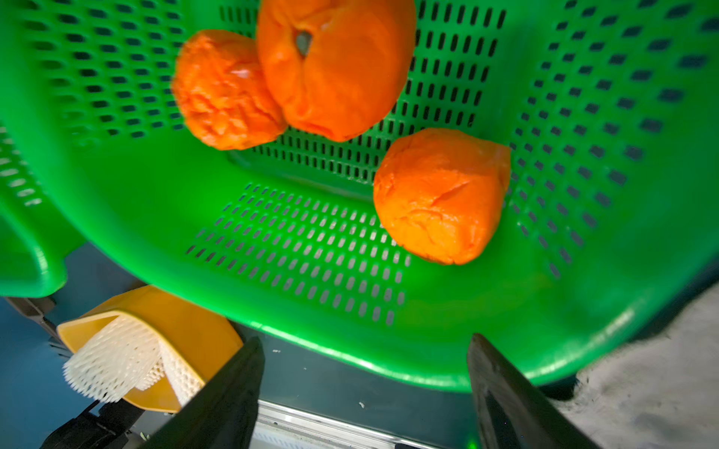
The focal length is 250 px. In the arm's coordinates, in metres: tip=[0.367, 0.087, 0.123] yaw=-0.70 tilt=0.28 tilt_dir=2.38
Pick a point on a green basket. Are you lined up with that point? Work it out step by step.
Green basket: pixel (585, 83)
Where the gripper would land: (392, 251)
Error right in the image ≈ 0.069 m
Error up in the image ≈ 0.087 m
Image right, in the arm's axes = (cos(yaw), sin(yaw)) = (cos(-0.70), sin(-0.70)) = (0.765, -0.644)
Image up, in the arm's axes = (-sin(yaw), cos(yaw)) = (0.644, 0.765)
Move = error right × image right + error up × image up = 0.069 × (0.765, -0.644) + 0.087 × (0.644, 0.765) = (0.109, 0.022) m
Target = tip + move = (0.367, 0.087) + (0.109, 0.022) = (0.476, 0.109) m
Length of the move = √(0.109² + 0.022²) = 0.111 m
Lined up (within 0.02 m)? 0.111 ≥ 0.02, so no
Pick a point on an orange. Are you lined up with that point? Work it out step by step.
Orange: pixel (443, 173)
Where the gripper would land: (392, 251)
Error right in the image ≈ 0.022 m
Error up in the image ≈ 0.053 m
Image right, in the arm's axes = (cos(yaw), sin(yaw)) = (cos(-0.70), sin(-0.70)) = (0.765, -0.644)
Image up, in the arm's axes = (-sin(yaw), cos(yaw)) = (0.644, 0.765)
Move = error right × image right + error up × image up = 0.022 × (0.765, -0.644) + 0.053 × (0.644, 0.765) = (0.051, 0.026) m
Target = tip + move = (0.367, 0.087) + (0.051, 0.026) = (0.418, 0.113) m
Length of the move = √(0.051² + 0.026²) = 0.057 m
Lined up (within 0.02 m)? 0.057 ≥ 0.02, so no
